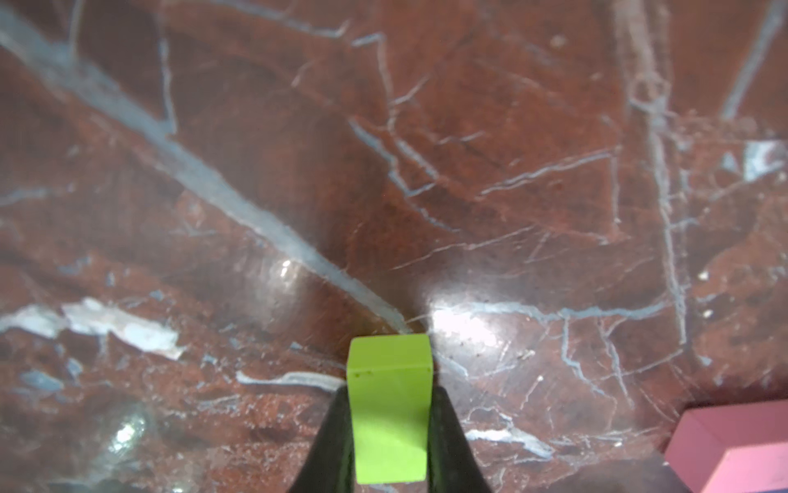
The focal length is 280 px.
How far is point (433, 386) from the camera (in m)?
0.093
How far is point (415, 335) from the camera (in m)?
0.086
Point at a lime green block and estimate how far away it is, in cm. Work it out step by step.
Position in the image: (390, 362)
Edges: (351, 410), (429, 407)
Size in the image = √((429 − 351)² + (410 − 407)²) = 78 px
Physical size ≈ 2.3 cm
Distance = focal length × physical size ÷ size in the image = 280 × 2.3 ÷ 78 = 8.3 cm
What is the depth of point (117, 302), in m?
0.079
